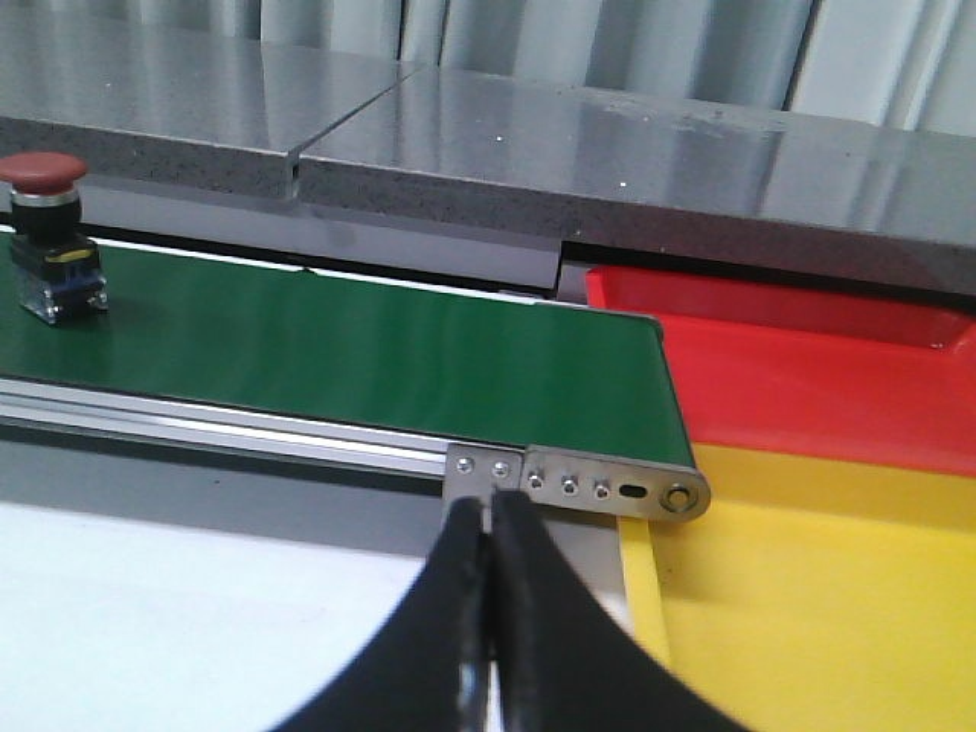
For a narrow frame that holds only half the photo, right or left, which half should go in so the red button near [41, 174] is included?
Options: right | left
left
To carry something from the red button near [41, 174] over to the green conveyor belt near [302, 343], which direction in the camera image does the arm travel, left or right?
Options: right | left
right
